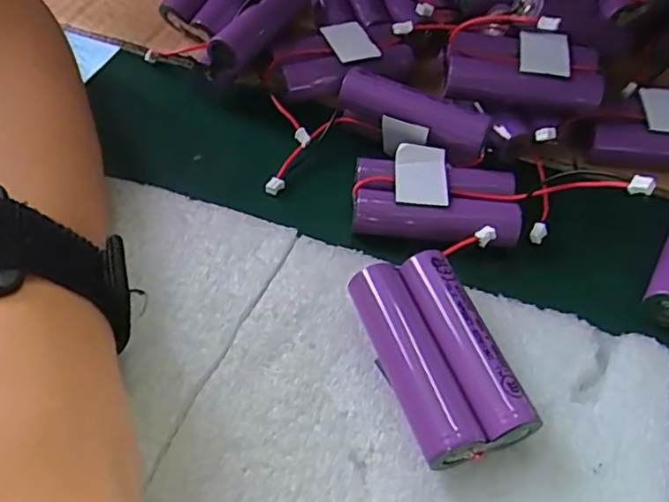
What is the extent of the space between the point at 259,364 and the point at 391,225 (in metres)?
0.080

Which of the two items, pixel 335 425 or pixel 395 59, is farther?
pixel 395 59

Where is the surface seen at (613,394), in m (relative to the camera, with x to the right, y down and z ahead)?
(0.093, 0.048, 0.201)

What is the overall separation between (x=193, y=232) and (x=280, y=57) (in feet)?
0.349

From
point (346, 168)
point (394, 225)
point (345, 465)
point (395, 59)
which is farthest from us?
point (395, 59)

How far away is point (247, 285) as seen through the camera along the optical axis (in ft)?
0.712

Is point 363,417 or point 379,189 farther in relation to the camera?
point 379,189

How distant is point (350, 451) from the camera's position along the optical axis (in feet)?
0.605

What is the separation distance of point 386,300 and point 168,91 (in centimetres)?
17.3

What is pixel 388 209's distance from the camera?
0.241m

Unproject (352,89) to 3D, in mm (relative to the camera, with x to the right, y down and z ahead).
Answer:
(8, -71, 266)

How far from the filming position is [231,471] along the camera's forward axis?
177 millimetres

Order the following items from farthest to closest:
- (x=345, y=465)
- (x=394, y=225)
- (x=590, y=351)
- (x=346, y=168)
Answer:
(x=346, y=168)
(x=394, y=225)
(x=590, y=351)
(x=345, y=465)

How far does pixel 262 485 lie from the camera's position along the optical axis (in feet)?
0.574

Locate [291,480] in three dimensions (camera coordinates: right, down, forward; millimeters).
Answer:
(-13, 67, 177)

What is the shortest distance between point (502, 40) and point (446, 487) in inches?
7.70

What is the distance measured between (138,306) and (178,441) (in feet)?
0.139

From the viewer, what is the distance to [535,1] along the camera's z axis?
10.44 inches

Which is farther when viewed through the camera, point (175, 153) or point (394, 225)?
point (175, 153)

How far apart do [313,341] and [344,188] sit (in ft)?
0.268

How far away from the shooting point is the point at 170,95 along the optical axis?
301 millimetres

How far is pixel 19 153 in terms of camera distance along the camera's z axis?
0.199m

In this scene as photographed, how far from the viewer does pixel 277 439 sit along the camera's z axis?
0.183 meters
